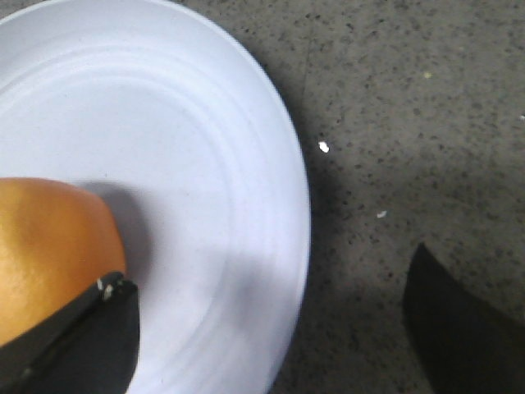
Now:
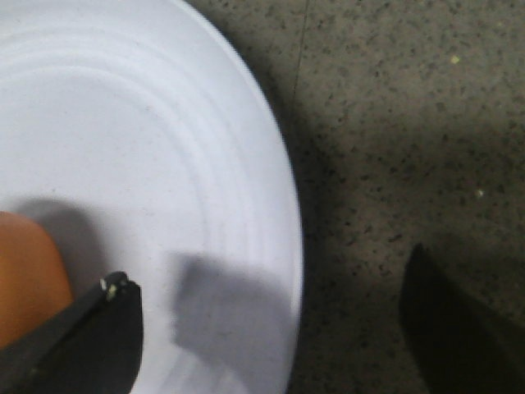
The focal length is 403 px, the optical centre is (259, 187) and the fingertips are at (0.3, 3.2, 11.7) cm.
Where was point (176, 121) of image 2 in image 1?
[207, 121]
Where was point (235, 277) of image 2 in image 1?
[253, 258]
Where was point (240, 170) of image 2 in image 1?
[260, 159]
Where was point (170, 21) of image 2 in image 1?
[206, 42]
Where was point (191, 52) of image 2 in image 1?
[222, 66]
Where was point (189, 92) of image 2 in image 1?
[219, 98]
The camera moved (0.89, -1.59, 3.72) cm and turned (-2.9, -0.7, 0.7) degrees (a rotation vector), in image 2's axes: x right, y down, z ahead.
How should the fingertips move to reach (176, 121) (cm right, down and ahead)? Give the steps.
Match in image 1: (207, 121)
Lens distortion: small
Without the rotation = (207, 121) rotated by (2.9, 0.7, -0.7) degrees = (211, 101)
Disparity in x = 211 - 176 = 35 px
Pixels from centre = 211 - 259 = -48 px
Depth = (focal length · move right - pixels from centre · move ahead) / disparity = (403 · 0.89 - (-48) · 3.72) / 35 = (358.67 - (-178.56)) / 35 = 537.23 / 35 = 15.3 cm
Right of the camera = (x - centre x) · depth / focal length = (176 - 259) · 15.3 / 403 = -3.2 cm
Down from the camera = (y - centre y) · depth / focal length = (121 - 187) · 15.3 / 403 = -2.5 cm
Offset = (right, down, depth) - fingertips = (-3.2, -2.5, 15.3) - (0.3, 3.2, 11.7) = (-3.5, -5.7, 3.6) cm
Would the fingertips close on that exact spot? no
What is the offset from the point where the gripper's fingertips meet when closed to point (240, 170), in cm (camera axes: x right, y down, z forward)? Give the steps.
Match in image 1: (260, 159)
Lens distortion: small
Without the rotation = (260, 159) rotated by (2.9, 0.7, -0.7) degrees = (264, 138)
Disparity in y = 138 - 170 = -32 px
Pixels from centre = 138 - 187 = -49 px
Depth = (focal length · move down - pixels from centre · move ahead) / disparity = (403 · (-1.59) - (-49) · 3.72) / (-32) = (-640.77 - (-182.28)) / (-32) = -458.49 / (-32) = 14.3 cm
Right of the camera = (x - centre x) · depth / focal length = (240 - 259) · 14.3 / 403 = -0.7 cm
Down from the camera = (y - centre y) · depth / focal length = (170 - 187) · 14.3 / 403 = -0.6 cm
Offset = (right, down, depth) - fingertips = (-0.7, -0.6, 14.3) - (0.3, 3.2, 11.7) = (-1.0, -3.8, 2.6) cm
Would the fingertips close on that exact spot? no
